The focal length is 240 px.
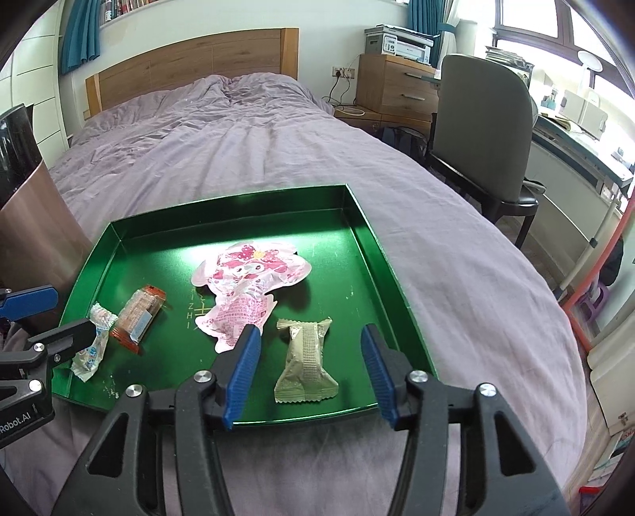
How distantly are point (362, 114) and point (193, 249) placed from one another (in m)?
1.423

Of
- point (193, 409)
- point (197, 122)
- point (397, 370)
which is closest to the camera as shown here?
point (193, 409)

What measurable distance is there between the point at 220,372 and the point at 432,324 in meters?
0.154

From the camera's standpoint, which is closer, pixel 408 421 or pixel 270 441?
pixel 408 421

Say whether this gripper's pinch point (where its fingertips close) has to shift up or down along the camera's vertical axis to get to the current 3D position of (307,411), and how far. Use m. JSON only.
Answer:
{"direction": "down", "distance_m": 0.053}

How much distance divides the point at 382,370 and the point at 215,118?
0.815 metres

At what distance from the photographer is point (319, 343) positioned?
14.5 centimetres

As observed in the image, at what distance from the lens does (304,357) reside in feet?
0.452

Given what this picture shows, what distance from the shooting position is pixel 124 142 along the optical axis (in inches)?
20.95

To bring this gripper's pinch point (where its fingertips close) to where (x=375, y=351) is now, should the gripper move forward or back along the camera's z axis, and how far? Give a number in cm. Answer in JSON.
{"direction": "back", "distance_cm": 3.7}

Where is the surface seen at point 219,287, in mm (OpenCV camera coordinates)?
(-74, 18, 188)

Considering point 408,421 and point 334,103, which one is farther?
point 334,103

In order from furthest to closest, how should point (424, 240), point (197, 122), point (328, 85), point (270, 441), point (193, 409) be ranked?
point (328, 85), point (197, 122), point (424, 240), point (270, 441), point (193, 409)

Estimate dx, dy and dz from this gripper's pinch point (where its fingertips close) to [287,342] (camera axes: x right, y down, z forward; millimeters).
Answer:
(-17, 17, 35)

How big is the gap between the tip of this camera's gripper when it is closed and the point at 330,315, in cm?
5.4

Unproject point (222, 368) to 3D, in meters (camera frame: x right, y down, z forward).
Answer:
(-0.032, 0.038, 0.081)

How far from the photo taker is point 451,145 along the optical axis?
0.693m

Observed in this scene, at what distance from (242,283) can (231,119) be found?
63.4 cm

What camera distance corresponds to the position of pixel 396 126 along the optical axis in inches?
51.23

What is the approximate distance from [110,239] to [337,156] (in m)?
0.356

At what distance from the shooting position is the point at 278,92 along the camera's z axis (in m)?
0.909

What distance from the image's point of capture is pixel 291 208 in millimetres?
263

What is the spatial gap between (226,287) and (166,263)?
0.277ft

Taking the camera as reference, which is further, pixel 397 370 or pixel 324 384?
pixel 324 384

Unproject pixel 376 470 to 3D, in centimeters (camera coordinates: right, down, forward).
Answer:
(3.8, 11.7, 9.9)

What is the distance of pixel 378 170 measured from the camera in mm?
336

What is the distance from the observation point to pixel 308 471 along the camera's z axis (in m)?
0.100
